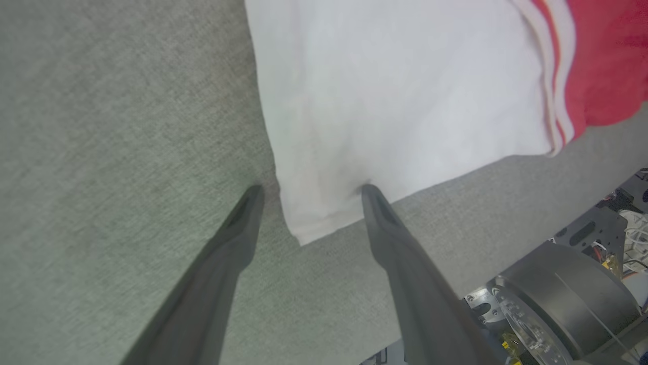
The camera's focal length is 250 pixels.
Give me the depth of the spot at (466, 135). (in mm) 110 millimeters from the camera.
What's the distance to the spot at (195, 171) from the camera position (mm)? Estimated at 99 millimeters.
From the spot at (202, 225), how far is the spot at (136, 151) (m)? That's roughly 0.039 meters.
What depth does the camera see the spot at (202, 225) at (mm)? About 105 millimeters from the camera.
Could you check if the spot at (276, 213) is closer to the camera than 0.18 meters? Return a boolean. True
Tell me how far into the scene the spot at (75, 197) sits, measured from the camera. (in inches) It's roughly 3.8 inches from the lens.
